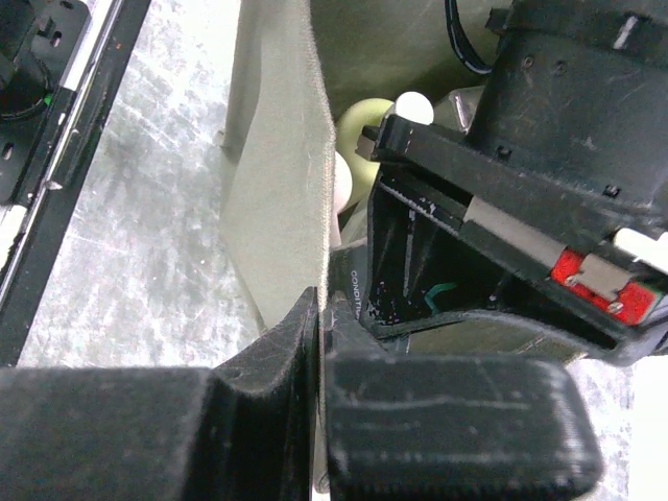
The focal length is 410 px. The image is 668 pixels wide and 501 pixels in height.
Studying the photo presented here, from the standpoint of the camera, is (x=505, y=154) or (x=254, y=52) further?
(x=254, y=52)

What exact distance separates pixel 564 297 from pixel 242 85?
0.23 meters

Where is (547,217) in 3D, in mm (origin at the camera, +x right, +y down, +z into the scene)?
(48, -7, 95)

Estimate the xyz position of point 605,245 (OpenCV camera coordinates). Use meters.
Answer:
(0.056, 0.000, 0.086)

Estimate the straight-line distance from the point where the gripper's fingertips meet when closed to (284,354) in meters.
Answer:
0.07

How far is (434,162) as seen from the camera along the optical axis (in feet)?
0.39

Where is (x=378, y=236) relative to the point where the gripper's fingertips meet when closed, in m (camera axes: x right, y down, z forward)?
(0.018, -0.021, 0.018)

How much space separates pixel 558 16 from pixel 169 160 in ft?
1.20

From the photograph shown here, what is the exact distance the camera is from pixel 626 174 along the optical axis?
10.2 centimetres

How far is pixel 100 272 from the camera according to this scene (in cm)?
36.2

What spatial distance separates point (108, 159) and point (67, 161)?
3.4 centimetres

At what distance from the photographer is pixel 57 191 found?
36.3cm

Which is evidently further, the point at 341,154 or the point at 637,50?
the point at 341,154

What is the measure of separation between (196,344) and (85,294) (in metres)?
0.10

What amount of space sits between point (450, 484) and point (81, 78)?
1.513 ft

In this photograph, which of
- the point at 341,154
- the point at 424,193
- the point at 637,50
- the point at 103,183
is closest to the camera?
the point at 637,50

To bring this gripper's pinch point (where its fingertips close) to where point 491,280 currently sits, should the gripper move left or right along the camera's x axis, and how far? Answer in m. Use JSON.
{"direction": "right", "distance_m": 0.053}

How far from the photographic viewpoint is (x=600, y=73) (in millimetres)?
95

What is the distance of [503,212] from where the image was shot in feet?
0.35

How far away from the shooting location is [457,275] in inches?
5.97

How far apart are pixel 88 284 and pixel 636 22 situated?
401 mm

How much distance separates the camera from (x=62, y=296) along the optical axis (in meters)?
0.35

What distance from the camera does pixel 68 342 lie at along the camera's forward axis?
34.6cm

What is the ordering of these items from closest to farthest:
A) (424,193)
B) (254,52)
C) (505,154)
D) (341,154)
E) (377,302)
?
(505,154) < (424,193) < (377,302) < (254,52) < (341,154)

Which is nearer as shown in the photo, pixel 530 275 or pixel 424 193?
pixel 530 275

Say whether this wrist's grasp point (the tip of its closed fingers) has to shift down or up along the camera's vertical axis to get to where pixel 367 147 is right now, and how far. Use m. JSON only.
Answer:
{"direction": "up", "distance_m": 0.050}

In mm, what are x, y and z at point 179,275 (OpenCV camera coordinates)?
(-152, 26, 382)
